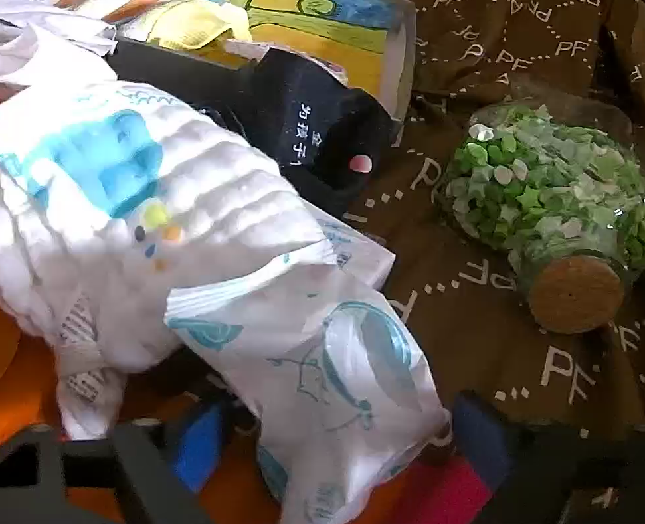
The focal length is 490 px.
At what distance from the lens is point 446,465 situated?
0.154 metres

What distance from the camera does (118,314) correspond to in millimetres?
152

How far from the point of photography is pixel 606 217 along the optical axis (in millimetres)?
211

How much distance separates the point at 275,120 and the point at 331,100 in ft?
0.110

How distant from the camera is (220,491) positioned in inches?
5.62

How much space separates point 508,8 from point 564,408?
1.253 feet

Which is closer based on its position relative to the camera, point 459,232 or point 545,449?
point 545,449

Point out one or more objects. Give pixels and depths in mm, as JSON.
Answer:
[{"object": "white cloth", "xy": [125, 190], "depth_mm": 169}]

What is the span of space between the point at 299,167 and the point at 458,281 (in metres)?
0.096

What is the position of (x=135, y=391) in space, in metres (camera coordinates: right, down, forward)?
(-0.067, 0.045, 0.163)

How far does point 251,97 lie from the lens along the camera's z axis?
0.778 feet

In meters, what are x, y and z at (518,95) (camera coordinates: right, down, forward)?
(0.124, -0.108, 0.285)

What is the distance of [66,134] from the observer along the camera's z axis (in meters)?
0.162

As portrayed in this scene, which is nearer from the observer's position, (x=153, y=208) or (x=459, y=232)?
(x=153, y=208)

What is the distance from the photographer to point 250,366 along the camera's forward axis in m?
0.119

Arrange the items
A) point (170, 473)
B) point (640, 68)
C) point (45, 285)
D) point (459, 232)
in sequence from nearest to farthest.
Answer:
point (170, 473), point (45, 285), point (459, 232), point (640, 68)

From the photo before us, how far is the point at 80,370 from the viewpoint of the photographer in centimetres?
14.5

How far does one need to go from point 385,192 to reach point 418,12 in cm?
30.1
